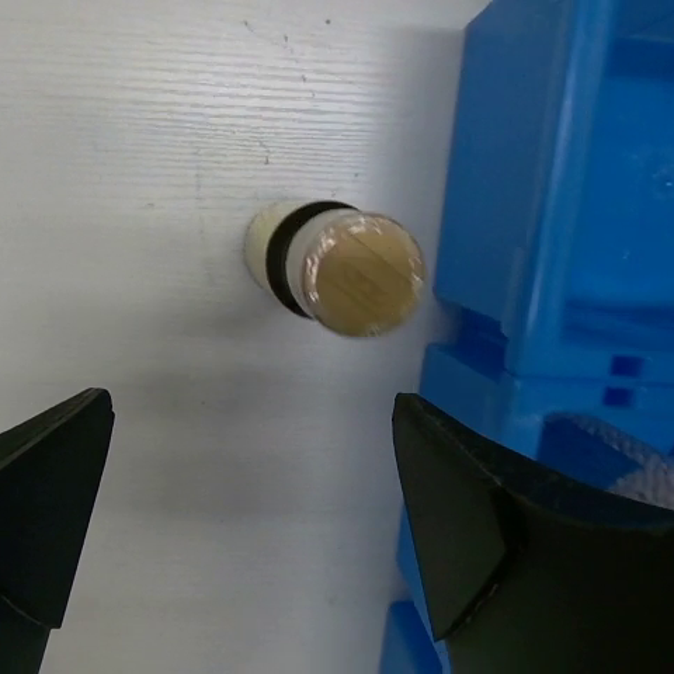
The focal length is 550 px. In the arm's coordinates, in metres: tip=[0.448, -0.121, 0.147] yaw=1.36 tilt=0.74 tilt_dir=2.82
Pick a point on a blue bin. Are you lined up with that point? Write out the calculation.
Blue bin: pixel (560, 169)
Spot straight below the gripper: (233, 336)
Error right in the picture: about 0.092 m
Error up in the picture: about 0.065 m
Picture right, in the arm's axes = (cos(yaw), sin(yaw)) = (cos(1.36), sin(1.36)) = (0.209, 0.978)
Picture up, in the arm's axes = (-sin(yaw), cos(yaw)) = (-0.978, 0.209)
Move = error right * picture right + error up * picture up = 0.092 * (0.209, 0.978) + 0.065 * (-0.978, 0.209) = (-0.044, 0.104) m
New position = tip + move = (0.448, -0.121) + (-0.044, 0.104) = (0.404, -0.017) m
Length of the move = sqrt((-0.044)^2 + 0.104^2) = 0.113 m
Lined up (within 0.02 m)? 0.113 >= 0.02, so no
